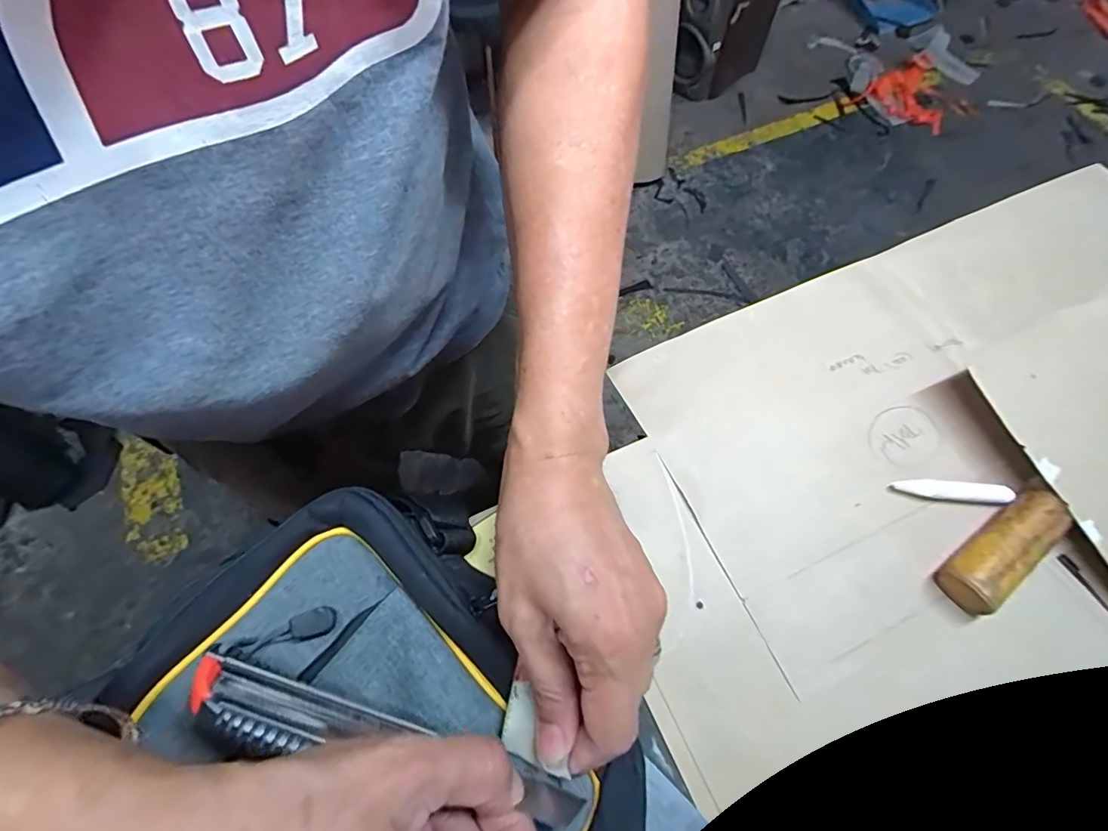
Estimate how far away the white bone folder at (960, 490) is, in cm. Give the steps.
Opposite edges: (888, 486), (1016, 496)
True size ≈ 7.9 cm
Size in the image = √((1016 - 888)² + (496 - 486)²) = 128 px
Focal length ≈ 510 px
Depth = focal length × true size / size in the image = 510 × 7.9 / 128 = 31.5 cm
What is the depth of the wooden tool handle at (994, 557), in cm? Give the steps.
Opposite edges: (953, 602), (1058, 497)
True size ≈ 8.5 cm
Size in the image = √((1058 - 953)² + (602 - 497)²) = 148 px
Depth = focal length × true size / size in the image = 510 × 8.5 / 148 = 29.3 cm
